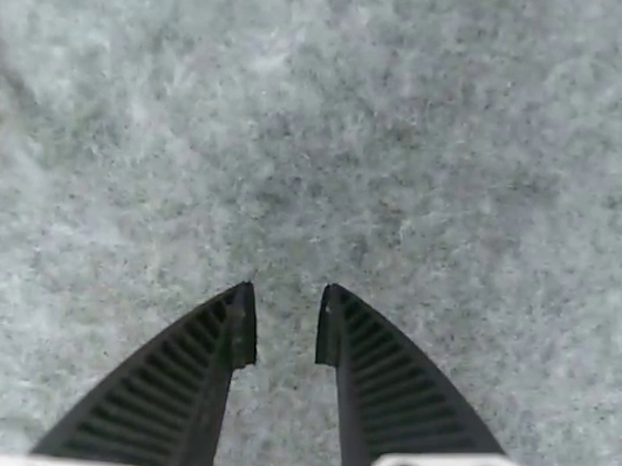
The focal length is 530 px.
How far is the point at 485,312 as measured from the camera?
14.4cm

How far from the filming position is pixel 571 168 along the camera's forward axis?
141 mm

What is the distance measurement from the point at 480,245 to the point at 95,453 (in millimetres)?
104

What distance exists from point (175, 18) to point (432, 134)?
0.230 ft

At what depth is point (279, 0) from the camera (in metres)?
0.127

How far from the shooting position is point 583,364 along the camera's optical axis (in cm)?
15.0

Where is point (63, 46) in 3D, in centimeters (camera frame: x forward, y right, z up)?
(12.5, -5.9, 4.5)

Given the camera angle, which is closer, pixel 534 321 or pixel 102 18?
pixel 102 18

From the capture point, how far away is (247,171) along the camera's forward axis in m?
0.133

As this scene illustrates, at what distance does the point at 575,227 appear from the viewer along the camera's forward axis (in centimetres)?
14.3

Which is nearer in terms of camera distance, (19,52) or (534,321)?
(19,52)

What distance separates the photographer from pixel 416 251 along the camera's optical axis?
140 millimetres

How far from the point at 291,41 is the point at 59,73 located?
0.186 ft

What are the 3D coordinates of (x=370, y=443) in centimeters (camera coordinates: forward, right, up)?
(8.5, 0.9, -3.3)

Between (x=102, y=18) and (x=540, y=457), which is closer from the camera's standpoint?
(x=102, y=18)

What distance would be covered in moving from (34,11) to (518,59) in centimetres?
11.9

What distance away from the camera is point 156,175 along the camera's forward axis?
0.131 meters

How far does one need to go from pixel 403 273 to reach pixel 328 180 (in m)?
0.032

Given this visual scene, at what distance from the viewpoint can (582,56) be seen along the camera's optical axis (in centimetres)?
13.6

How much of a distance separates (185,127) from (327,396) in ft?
0.263

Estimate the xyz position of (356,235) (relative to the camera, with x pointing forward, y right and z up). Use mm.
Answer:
(138, 12, -1)
